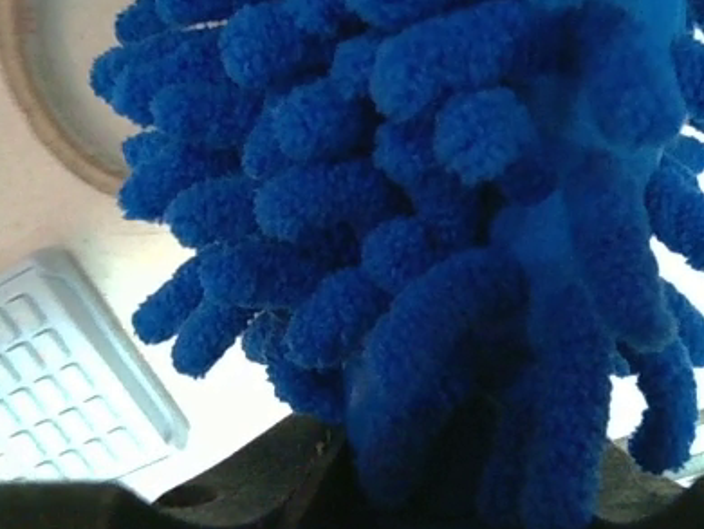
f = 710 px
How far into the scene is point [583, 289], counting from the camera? Maybe 3.0 inches.
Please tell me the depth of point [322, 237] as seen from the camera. Point [322, 237] sits about 3.6 inches away.
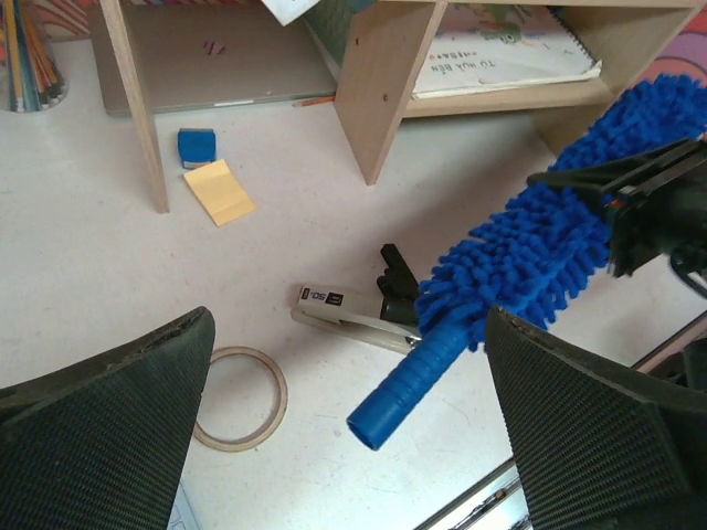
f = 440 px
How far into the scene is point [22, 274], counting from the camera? Maybe 16.1 inches.
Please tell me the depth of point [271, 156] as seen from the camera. Point [271, 156] sits about 21.4 inches away.
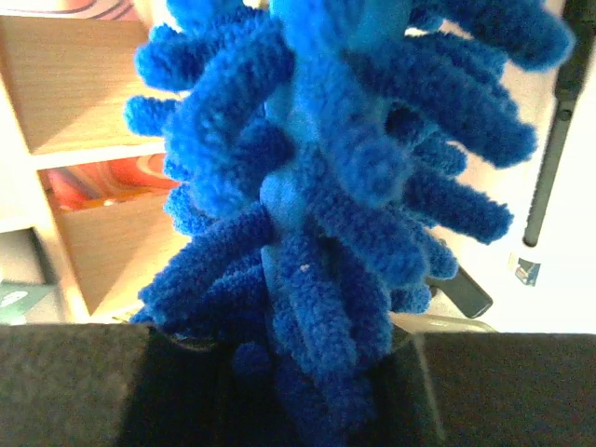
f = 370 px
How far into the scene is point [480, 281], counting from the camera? Maybe 9.9 inches.
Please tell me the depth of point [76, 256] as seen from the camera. Point [76, 256] sits about 17.1 inches away.
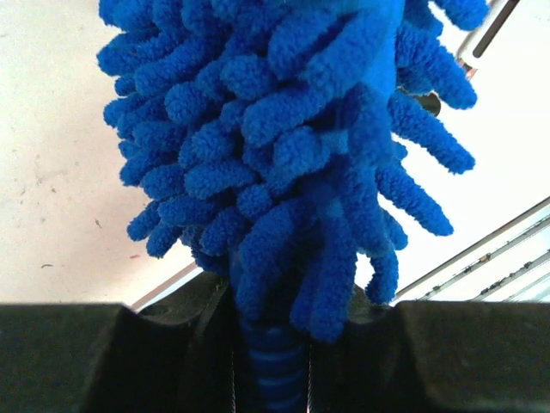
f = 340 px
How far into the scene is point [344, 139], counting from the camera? Maybe 2.8 inches.
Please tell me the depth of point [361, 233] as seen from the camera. Point [361, 233] sits about 2.8 inches away.
